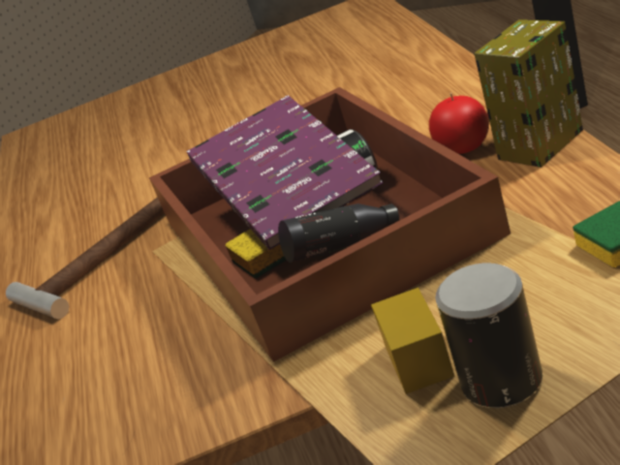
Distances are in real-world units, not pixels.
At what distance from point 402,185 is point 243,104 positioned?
495 millimetres

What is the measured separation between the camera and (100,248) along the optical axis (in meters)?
1.270

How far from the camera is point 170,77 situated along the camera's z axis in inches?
72.30

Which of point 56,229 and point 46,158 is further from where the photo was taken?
point 46,158

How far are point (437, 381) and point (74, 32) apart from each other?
3.289 metres

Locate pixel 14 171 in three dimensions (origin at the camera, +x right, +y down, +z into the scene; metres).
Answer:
(-0.523, -0.107, 1.666)

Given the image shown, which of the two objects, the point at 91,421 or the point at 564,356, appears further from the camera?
the point at 91,421

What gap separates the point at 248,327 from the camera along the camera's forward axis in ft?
3.405

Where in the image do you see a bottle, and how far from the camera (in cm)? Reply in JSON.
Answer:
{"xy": [332, 230], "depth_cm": 103.2}

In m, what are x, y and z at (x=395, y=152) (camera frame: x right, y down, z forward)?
(0.111, -0.104, 1.220)

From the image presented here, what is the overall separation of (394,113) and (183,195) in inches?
13.37

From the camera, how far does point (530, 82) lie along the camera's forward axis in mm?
1094

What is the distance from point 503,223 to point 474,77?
1.459 ft

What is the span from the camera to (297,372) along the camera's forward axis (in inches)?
37.52

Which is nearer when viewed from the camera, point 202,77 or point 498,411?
point 498,411

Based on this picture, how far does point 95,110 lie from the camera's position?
71.13 inches

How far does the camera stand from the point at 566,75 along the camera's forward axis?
113.9 centimetres

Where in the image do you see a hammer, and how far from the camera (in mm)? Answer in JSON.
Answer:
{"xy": [81, 265], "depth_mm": 1250}

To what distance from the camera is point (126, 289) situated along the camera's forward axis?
1201mm
